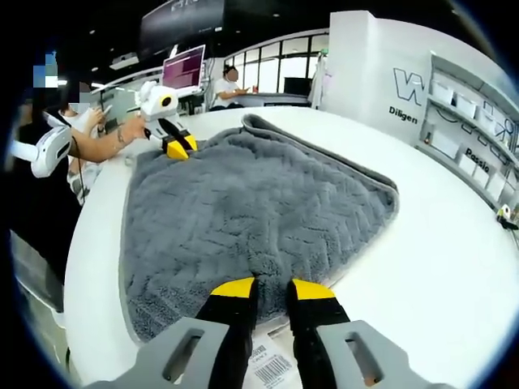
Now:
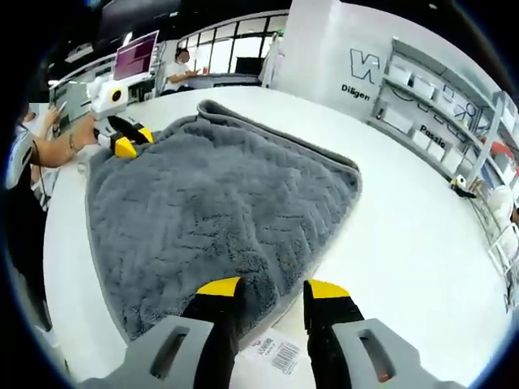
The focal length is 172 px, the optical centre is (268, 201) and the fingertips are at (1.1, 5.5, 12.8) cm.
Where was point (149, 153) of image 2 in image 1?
[194, 158]
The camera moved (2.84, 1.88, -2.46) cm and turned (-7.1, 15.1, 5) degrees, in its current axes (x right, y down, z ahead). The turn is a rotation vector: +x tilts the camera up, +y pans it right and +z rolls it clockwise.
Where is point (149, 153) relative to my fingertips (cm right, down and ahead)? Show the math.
In image 1: (194, 158)
Lens distortion: too large to triangulate
Depth by eye ≈ 21.3 cm
Right of the camera ≈ -18.6 cm
Down from the camera ≈ -7.5 cm
Offset = (right, down, depth) - fingertips = (-18.6, -7.5, 21.3) - (1.1, 5.5, 12.8) = (-19.7, -13.0, 8.5) cm
Between the fingers? no
